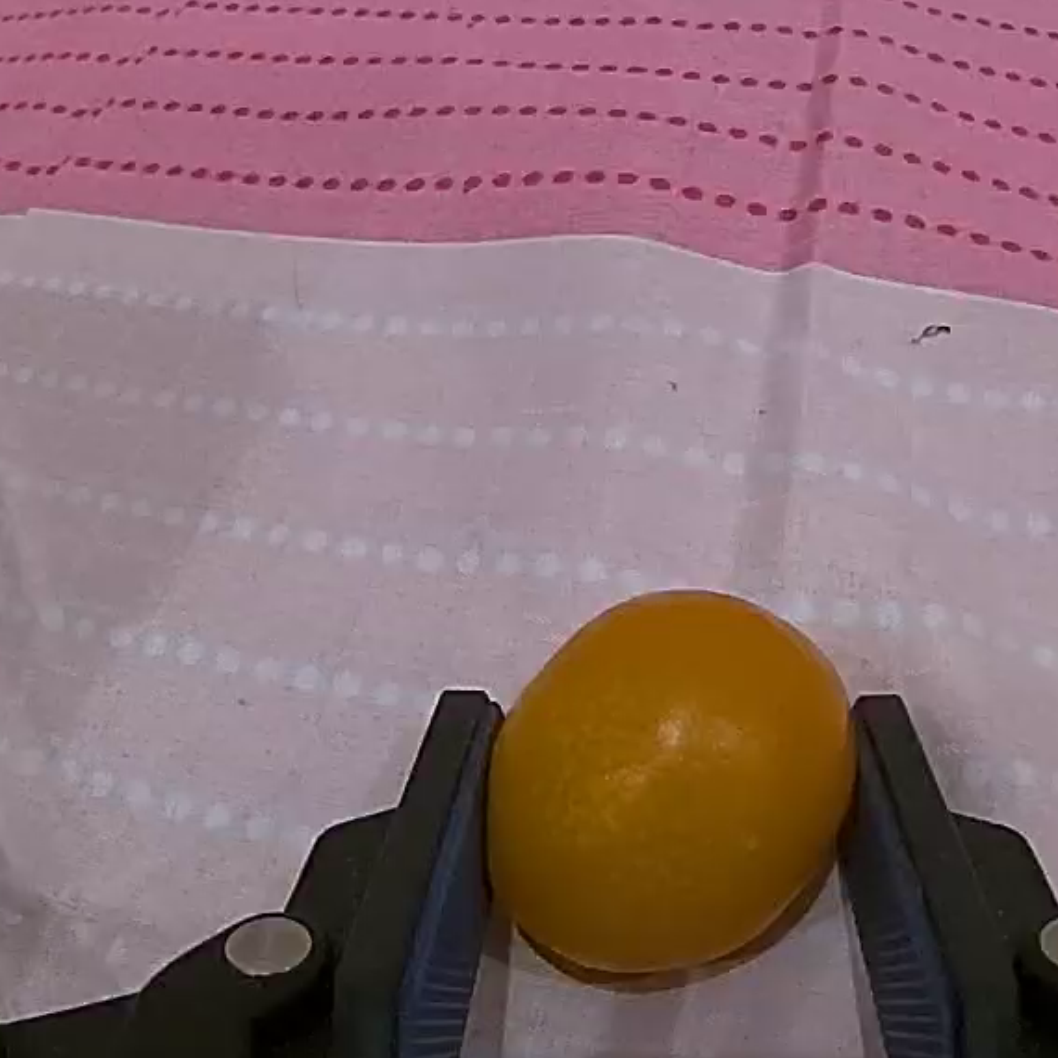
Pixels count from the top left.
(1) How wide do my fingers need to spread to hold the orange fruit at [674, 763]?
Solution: roughly 34 millimeters
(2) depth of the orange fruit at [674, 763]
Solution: roughly 98 millimeters
